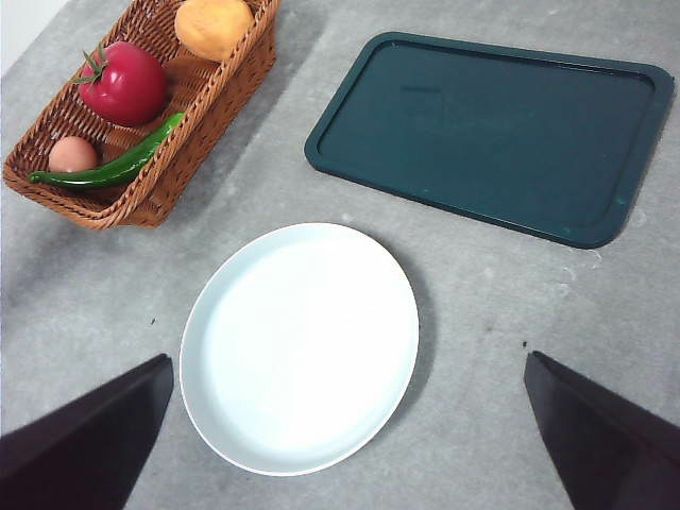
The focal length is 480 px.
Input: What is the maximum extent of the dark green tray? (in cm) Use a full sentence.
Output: The actual length of the dark green tray is close to 26.8 centimeters.
